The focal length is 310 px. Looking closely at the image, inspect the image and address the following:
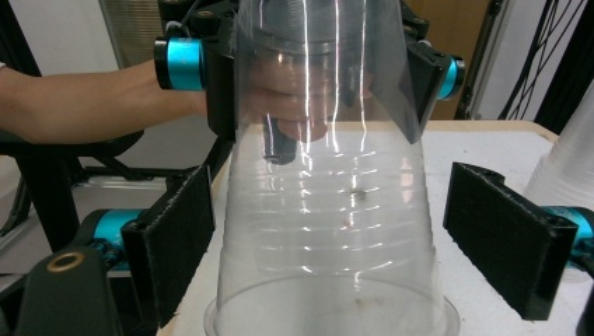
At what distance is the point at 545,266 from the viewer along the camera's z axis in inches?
2.44

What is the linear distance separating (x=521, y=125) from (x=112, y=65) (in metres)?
2.422

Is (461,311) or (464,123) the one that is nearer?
(461,311)

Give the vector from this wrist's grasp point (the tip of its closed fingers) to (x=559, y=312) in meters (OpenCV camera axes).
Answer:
(0.194, 0.106, 0.121)

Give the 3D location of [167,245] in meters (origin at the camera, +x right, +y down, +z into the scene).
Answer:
(-0.031, 0.019, 0.072)

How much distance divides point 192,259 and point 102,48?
99.14 inches

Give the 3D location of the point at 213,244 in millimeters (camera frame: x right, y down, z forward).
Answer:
(-82, 76, 299)

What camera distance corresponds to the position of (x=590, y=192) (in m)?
0.220

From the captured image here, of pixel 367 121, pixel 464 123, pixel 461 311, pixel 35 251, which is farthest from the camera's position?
pixel 35 251

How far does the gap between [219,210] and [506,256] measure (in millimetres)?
305

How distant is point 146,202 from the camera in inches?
54.40

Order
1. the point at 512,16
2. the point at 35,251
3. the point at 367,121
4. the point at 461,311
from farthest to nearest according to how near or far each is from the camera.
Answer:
the point at 512,16, the point at 35,251, the point at 461,311, the point at 367,121

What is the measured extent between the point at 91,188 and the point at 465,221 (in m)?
1.741

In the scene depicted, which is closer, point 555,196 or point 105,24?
point 555,196

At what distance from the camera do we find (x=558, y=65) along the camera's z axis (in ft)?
3.993

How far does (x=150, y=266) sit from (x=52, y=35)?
2.629m

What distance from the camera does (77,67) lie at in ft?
6.906

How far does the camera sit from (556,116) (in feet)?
4.081

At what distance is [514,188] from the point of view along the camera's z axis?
1.232 feet

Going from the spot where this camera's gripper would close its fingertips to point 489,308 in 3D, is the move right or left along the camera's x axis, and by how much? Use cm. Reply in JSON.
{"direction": "right", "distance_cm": 14.2}

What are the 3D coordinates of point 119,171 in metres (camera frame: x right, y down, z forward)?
(-0.864, 0.019, 1.481)

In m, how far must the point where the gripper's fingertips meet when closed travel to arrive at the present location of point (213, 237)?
0.226

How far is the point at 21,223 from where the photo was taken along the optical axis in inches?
47.00

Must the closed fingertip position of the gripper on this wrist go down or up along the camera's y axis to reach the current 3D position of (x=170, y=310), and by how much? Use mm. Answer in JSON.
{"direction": "down", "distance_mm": 28}

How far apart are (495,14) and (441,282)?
6.449ft

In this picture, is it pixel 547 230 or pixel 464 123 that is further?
pixel 464 123

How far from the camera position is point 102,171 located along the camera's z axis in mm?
1533
